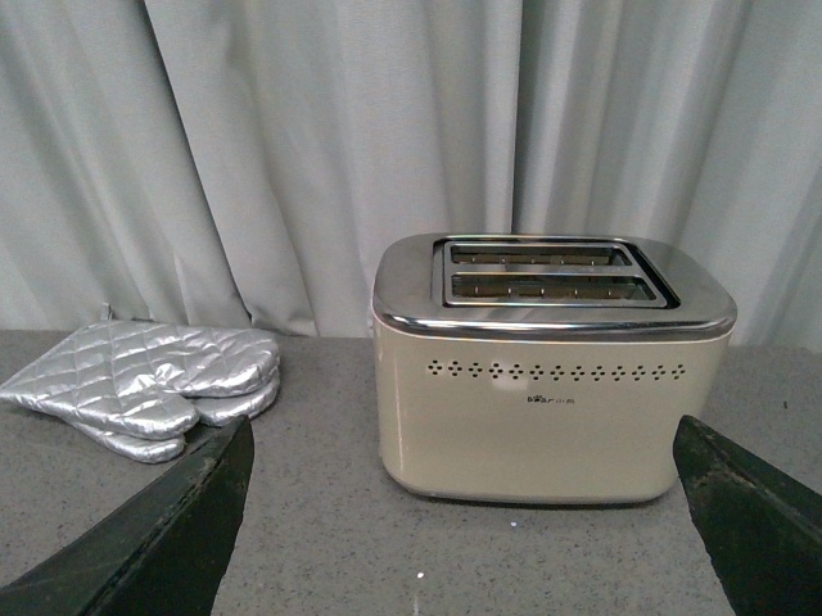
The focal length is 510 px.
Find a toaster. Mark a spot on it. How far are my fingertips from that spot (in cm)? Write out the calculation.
Where the fingertips would meet: pixel (451, 428), depth ≈ 10.0 cm
Toaster: pixel (552, 372), depth ≈ 33.1 cm
Ahead = object depth − fingertip depth = 33.1 − 10.0 = 23.1 cm
Right of the fingertips ≈ 8.4 cm
Down from the fingertips ≈ 1.6 cm
Distance = √(ahead² + right² + down²) = √(23.1² + 8.4² + 1.6²) = 24.6 cm
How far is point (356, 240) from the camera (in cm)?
57.2
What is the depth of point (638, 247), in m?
0.414
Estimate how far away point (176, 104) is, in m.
0.494
